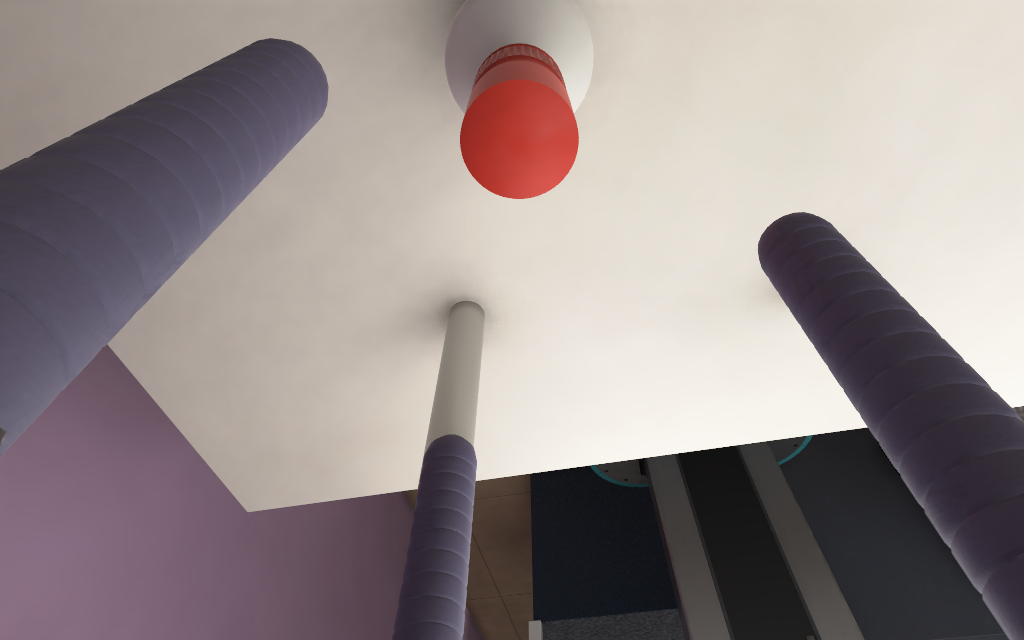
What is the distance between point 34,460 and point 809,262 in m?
0.829

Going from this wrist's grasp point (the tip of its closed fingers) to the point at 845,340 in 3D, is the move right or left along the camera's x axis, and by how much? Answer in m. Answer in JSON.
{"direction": "right", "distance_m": 0.057}

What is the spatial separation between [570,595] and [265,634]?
0.686 metres

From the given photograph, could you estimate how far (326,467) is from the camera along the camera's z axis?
45.6 cm

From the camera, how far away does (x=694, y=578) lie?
0.910 meters

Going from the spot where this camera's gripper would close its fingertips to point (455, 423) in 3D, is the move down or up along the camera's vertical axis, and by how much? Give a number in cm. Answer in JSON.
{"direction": "down", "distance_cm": 6.2}

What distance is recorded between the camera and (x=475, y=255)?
0.337 m

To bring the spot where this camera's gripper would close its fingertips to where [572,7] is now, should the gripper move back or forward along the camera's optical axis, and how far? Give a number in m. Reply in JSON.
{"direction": "forward", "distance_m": 0.034}

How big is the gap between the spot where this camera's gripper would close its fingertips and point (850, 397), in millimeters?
78

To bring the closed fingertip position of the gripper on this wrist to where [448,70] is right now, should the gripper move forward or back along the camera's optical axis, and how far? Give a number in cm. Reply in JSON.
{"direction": "forward", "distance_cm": 4.4}

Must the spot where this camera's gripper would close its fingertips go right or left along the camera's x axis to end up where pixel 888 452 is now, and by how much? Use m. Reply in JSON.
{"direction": "right", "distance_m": 0.056}

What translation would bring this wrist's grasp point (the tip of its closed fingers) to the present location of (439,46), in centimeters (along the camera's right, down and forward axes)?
(-3.7, -12.5, 12.8)

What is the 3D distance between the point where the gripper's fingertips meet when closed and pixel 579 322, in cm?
23.0

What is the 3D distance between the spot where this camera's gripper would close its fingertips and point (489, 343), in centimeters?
23.8

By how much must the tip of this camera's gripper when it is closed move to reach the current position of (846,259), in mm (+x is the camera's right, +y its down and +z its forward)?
(64, -1, -36)

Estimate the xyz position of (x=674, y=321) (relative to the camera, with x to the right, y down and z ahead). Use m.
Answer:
(0.109, 0.001, 0.364)

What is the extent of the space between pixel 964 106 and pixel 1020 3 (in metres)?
0.047

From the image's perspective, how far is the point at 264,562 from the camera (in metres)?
1.001

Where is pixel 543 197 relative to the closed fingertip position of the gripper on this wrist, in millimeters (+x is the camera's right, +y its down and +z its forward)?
(17, -60, 173)

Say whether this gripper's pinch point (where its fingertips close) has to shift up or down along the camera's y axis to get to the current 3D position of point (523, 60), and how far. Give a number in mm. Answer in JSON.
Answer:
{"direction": "up", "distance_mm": 54}
